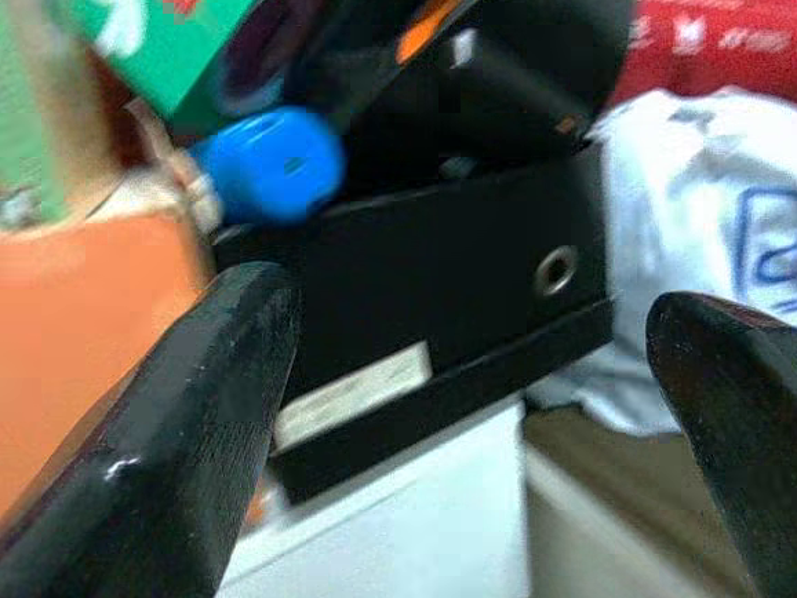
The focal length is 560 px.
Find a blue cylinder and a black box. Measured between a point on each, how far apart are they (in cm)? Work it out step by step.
Blue cylinder: pixel (266, 164), depth ≈ 18.6 cm
Black box: pixel (439, 283), depth ≈ 26.0 cm
Offset across the image ≈ 7.0 cm
Depth offset = 26.0 − 18.6 = 7.4 cm
Straight-line distance = √(offset across the image² + depth offset²) = √(7.0² + 7.4²) = 10.2 cm
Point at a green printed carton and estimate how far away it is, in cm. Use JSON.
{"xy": [206, 19], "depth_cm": 26.9}
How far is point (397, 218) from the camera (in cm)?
23.8
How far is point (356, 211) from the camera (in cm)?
22.7
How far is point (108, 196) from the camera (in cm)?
24.3
